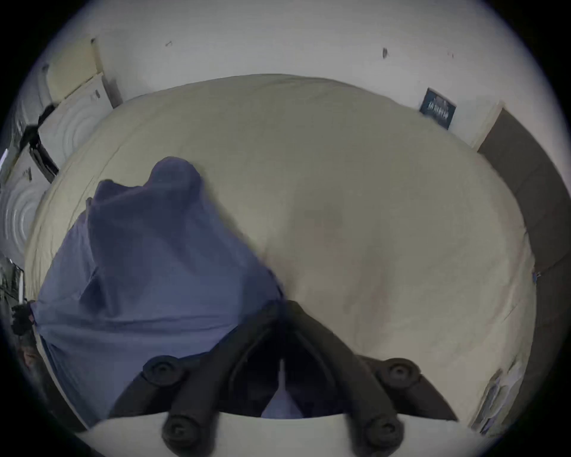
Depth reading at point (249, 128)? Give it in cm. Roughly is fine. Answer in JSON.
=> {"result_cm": 22}
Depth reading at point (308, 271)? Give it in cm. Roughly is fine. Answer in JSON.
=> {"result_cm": 12}
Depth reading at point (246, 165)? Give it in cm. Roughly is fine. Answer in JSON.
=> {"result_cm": 18}
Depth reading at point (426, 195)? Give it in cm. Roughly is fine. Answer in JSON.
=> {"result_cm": 17}
